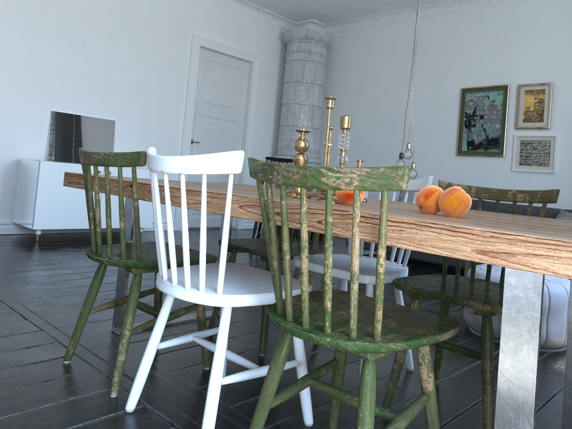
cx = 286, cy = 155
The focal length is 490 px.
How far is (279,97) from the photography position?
737 cm

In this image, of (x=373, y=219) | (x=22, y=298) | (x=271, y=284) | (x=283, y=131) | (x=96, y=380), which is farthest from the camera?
(x=283, y=131)

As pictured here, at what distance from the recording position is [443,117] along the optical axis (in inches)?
238

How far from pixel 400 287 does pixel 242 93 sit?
17.9 feet

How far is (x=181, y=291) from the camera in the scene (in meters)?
1.40

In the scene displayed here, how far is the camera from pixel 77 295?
283cm

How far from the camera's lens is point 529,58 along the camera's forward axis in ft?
17.8

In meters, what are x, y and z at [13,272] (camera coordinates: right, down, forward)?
(-1.80, 0.77, 3.24)

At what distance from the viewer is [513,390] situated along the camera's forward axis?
109cm

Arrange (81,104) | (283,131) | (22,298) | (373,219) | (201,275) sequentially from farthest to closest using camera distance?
(283,131) → (81,104) → (22,298) → (201,275) → (373,219)

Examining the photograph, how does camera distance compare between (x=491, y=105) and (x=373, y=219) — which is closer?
(x=373, y=219)

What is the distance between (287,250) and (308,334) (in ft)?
0.63

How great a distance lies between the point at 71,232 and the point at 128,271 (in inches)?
150

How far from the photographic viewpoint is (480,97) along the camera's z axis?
576cm

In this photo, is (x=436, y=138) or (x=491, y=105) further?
(x=436, y=138)

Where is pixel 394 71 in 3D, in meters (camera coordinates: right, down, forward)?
(1.45, -1.13, 6.59)

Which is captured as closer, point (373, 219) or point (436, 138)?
point (373, 219)

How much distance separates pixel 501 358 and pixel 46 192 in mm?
4248

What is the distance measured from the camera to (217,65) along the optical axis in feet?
21.6

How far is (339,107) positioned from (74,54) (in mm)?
3631

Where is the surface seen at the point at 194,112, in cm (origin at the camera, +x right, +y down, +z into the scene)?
(-118, -56, 632)

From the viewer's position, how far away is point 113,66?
545 cm

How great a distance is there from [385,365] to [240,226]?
4.83 meters
